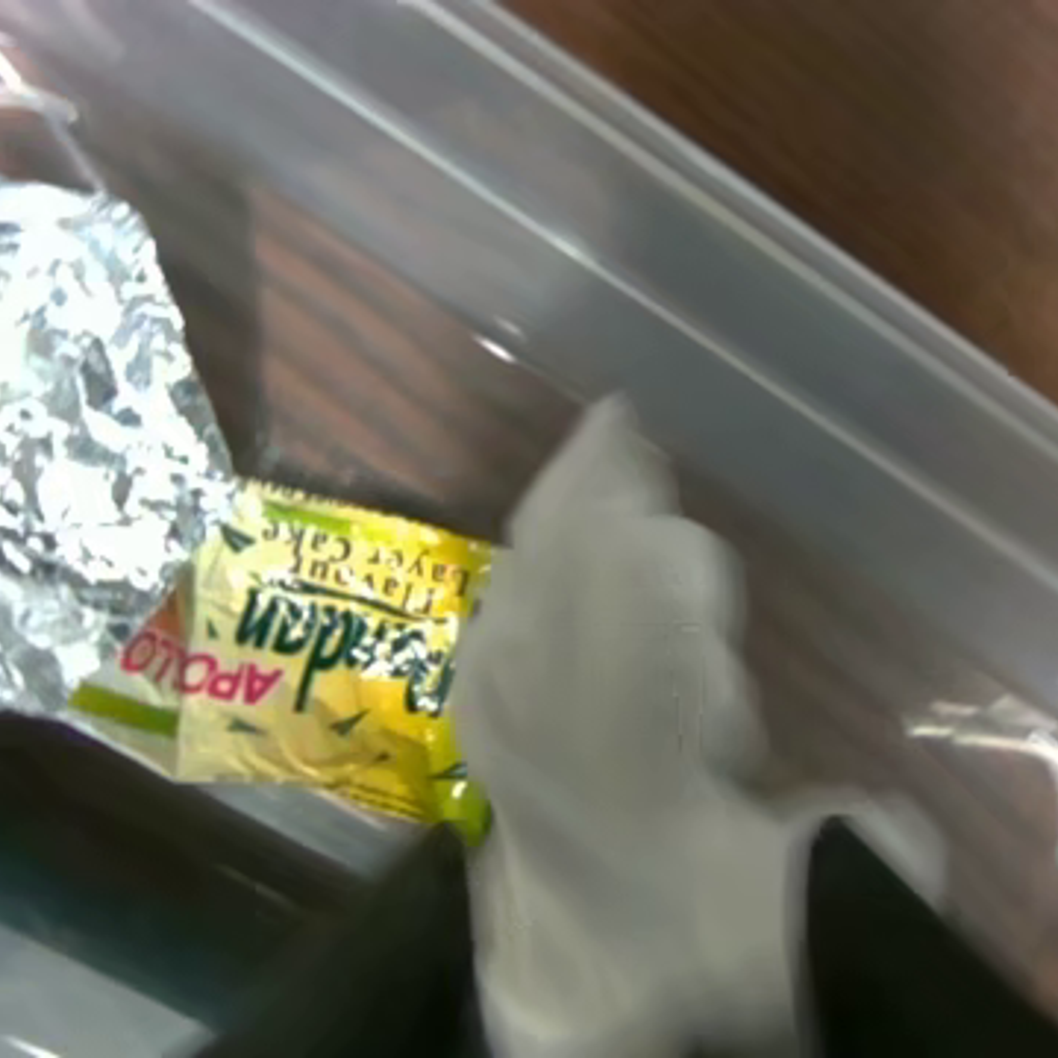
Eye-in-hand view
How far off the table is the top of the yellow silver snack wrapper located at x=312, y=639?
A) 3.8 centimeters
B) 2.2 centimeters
B
